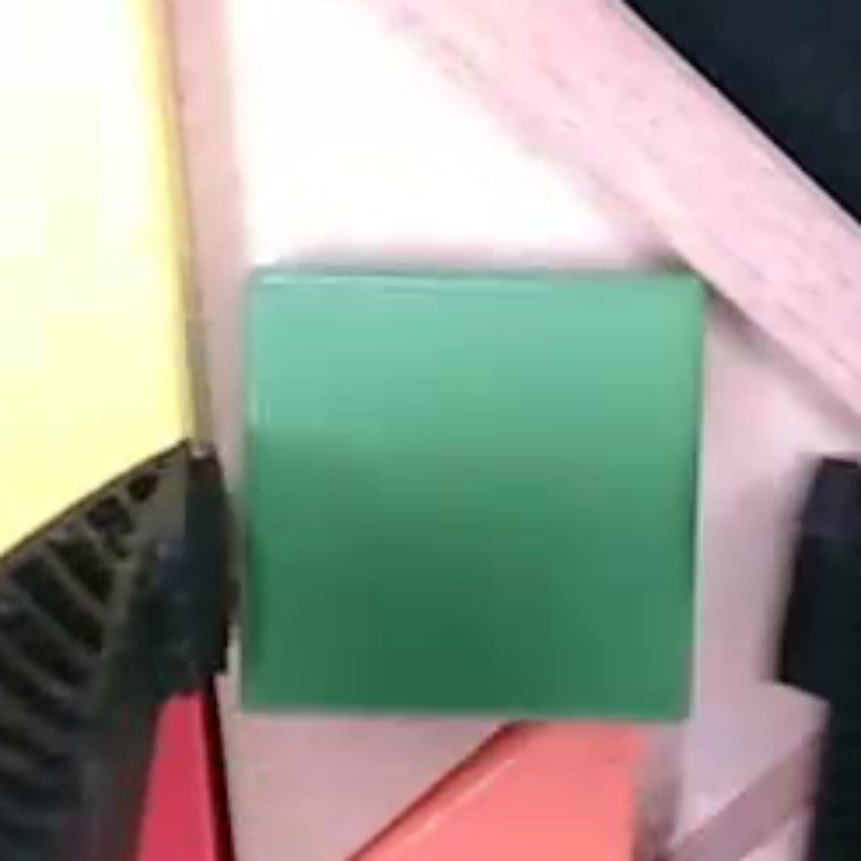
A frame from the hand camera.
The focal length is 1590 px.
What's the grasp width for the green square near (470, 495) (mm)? 36 mm
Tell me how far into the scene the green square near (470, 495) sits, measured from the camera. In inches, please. 5 in
